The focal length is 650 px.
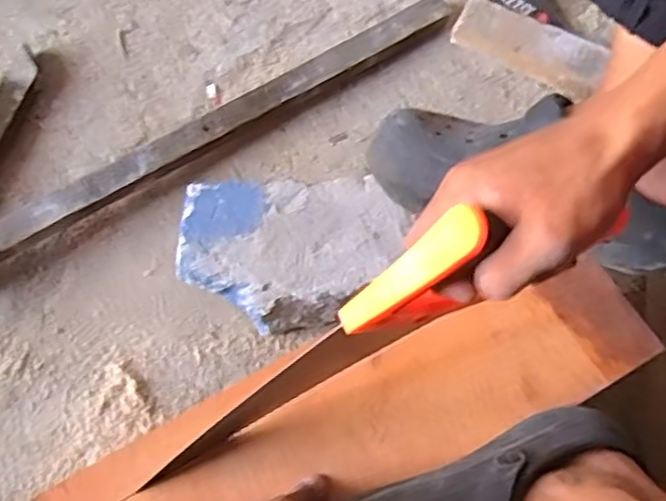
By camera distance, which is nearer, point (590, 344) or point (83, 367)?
point (590, 344)

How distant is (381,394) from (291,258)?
0.444ft

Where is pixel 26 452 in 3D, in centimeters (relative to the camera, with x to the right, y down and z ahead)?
(-26.6, 17.5, 55.9)

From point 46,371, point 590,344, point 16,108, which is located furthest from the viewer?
point 16,108

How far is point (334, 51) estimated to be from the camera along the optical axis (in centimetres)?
67.0

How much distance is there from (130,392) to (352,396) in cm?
20.9

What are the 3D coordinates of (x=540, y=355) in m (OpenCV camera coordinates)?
(0.163, 0.082, 0.517)

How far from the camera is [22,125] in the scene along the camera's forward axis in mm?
654

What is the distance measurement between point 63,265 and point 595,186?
1.615 ft

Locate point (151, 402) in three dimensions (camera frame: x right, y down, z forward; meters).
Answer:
(-0.162, 0.135, 0.576)

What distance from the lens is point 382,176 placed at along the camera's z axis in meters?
0.550

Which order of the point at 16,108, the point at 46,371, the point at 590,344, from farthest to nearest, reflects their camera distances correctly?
1. the point at 16,108
2. the point at 46,371
3. the point at 590,344

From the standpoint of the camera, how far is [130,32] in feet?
2.298

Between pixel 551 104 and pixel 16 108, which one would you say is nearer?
pixel 551 104

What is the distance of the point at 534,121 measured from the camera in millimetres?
526

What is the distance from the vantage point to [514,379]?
1.674 feet

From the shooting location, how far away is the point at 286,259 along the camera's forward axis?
1.806 ft

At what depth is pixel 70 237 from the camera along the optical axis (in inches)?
24.66

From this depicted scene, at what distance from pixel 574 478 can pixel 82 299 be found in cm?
44.3

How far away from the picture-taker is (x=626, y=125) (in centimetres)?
30.9

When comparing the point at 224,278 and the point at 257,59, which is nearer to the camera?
the point at 224,278

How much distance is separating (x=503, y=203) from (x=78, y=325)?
1.422 ft

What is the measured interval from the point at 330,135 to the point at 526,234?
0.395m
